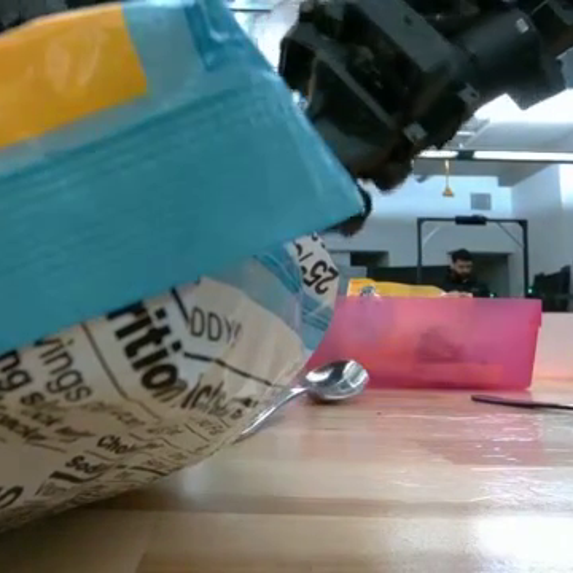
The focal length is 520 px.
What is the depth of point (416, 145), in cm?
28.9
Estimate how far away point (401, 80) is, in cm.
25.7
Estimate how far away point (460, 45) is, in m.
0.217
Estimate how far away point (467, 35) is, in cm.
29.7
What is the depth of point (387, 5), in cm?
22.3
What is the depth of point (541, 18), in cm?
32.1
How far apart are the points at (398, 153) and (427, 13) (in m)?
0.091
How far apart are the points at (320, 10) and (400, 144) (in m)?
0.087
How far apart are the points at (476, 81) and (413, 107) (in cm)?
9.1
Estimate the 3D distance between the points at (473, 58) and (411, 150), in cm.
6.4
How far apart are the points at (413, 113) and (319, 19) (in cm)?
9.8
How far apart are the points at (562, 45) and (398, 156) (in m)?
0.142
